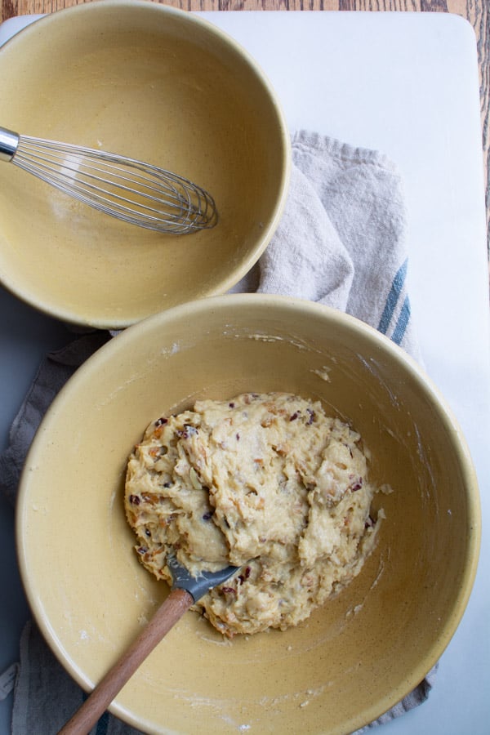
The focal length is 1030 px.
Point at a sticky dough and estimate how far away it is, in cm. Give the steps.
Pixel: (255, 505)
Edges: (132, 454), (367, 552)
Span in the image = √((367 - 132)² + (552 - 454)²) = 255 px
True span ≈ 16.5 cm
Distance = focal length · true span / span in the image = 1030 · 16.5 / 255 = 66.6 cm
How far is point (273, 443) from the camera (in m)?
0.673
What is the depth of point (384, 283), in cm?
72.0
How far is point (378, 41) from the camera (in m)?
0.764
